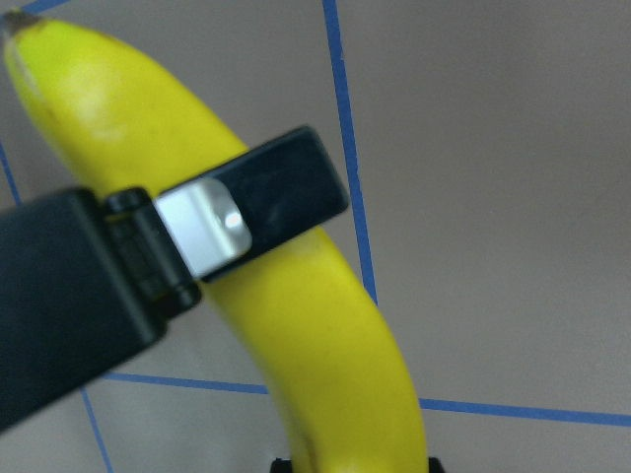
[request] Distance, the surface at (x=164, y=373) to the surface at (x=427, y=383), in centimetres?
[reply] 29.4
[request] Distance, the surface at (x=603, y=290) to the surface at (x=185, y=410), in centimetres?
[reply] 43.3
[request] Distance, the surface at (x=320, y=452) to the surface at (x=593, y=58), in centimetres?
[reply] 28.7
[request] Seen from the camera, which is farther off, the surface at (x=427, y=383) or the surface at (x=320, y=452)?
[reply] surface at (x=427, y=383)
[request] Is the surface at (x=593, y=58) more remote from the camera than the surface at (x=267, y=179)?
[reply] yes
